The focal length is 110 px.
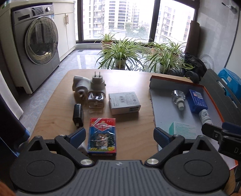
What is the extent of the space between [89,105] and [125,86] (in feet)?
0.498

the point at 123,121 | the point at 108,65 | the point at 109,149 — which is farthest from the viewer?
the point at 108,65

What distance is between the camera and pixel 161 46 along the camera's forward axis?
1.362 metres

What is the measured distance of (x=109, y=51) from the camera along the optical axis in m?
1.221

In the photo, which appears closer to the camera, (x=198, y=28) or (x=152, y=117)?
(x=152, y=117)

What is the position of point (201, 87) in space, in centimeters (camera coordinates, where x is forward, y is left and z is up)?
(34.7, -31.4, 5.9)

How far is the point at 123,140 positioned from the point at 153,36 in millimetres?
1818

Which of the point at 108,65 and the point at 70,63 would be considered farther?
the point at 70,63

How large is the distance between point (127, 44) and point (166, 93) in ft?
3.340

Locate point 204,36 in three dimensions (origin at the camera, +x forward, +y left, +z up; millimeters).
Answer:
(1055, -1235, 977)

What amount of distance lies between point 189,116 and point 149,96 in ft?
0.469

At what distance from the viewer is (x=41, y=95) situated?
0.847 meters

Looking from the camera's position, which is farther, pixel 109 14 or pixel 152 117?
pixel 109 14

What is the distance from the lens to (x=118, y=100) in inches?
11.50

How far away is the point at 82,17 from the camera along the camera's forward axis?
1359 mm

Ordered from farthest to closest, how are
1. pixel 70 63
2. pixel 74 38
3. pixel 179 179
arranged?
pixel 74 38
pixel 70 63
pixel 179 179

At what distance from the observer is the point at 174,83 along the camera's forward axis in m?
0.356

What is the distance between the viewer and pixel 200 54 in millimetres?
1240

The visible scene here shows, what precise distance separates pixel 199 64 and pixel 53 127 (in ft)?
4.810

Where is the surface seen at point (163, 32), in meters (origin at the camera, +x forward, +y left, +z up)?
(1.472, -0.703, 1.142)

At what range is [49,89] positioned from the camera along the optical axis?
2.966 ft

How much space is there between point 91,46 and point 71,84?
1.576 metres

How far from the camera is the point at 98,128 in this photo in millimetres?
237
